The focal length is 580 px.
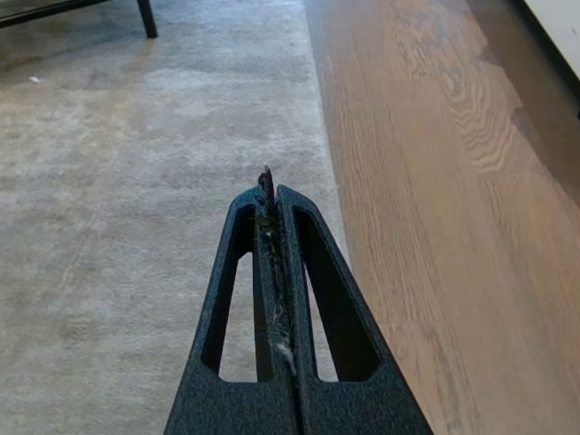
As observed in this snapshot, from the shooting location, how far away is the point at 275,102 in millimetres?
1242

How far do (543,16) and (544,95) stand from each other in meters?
0.17

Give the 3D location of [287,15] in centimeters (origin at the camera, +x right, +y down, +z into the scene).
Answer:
(-1.2, -51.6, 148.3)

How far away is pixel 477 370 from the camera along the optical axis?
0.85 metres

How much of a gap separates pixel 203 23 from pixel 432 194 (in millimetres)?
752

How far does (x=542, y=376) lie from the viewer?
851mm

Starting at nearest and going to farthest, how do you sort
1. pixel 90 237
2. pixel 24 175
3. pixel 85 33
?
pixel 90 237 < pixel 24 175 < pixel 85 33

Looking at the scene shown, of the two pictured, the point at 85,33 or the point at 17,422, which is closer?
the point at 17,422

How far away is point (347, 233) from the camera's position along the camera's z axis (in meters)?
0.96

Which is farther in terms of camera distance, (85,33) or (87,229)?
(85,33)

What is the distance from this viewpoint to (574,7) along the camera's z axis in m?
1.18

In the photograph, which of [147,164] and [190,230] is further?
[147,164]

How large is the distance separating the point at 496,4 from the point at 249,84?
725 millimetres

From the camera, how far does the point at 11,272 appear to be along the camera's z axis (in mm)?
906

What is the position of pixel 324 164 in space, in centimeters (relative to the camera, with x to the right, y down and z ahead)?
(6.2, -10.0, 111.9)

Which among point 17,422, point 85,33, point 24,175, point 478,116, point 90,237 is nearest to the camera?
point 17,422

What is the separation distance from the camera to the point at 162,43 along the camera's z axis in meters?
1.38

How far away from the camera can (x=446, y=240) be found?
3.321 feet

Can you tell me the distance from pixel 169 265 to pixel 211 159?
0.27 metres

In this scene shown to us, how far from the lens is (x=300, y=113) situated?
3.998 feet

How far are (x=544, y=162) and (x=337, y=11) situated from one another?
2.167ft

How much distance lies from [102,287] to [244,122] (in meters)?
0.48

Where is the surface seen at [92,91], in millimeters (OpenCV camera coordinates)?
(-445, -282, 1240)
